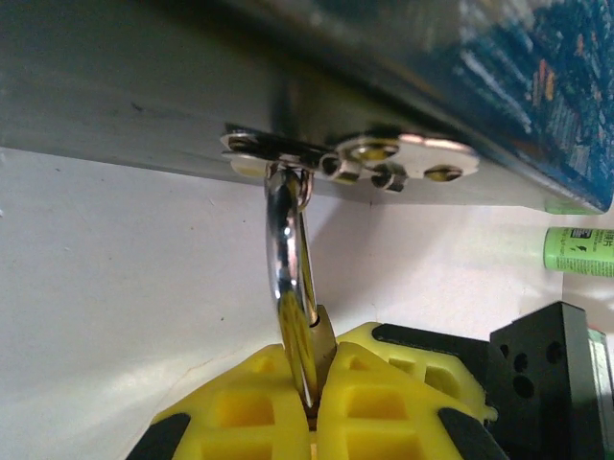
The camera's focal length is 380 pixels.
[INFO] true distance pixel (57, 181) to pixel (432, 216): 19 centimeters
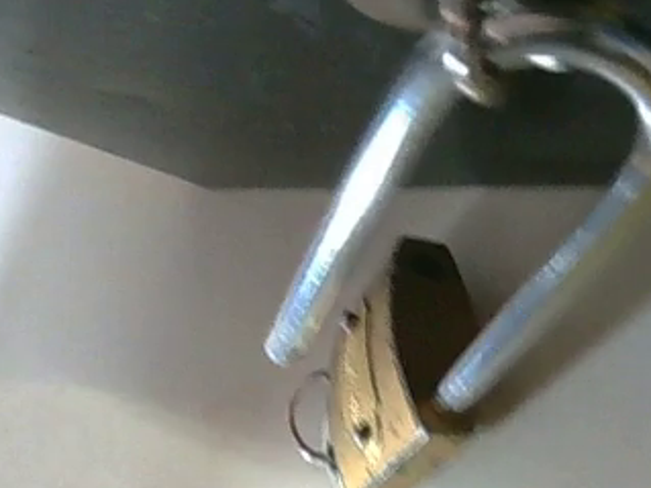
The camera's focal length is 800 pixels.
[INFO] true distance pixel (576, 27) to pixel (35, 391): 18 centimeters
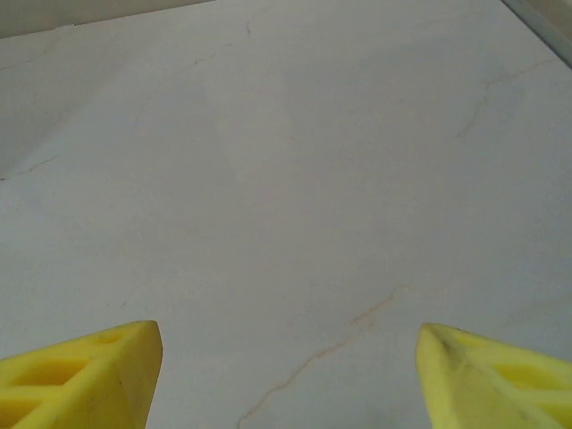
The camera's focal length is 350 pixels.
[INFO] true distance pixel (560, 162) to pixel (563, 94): 7 centimeters
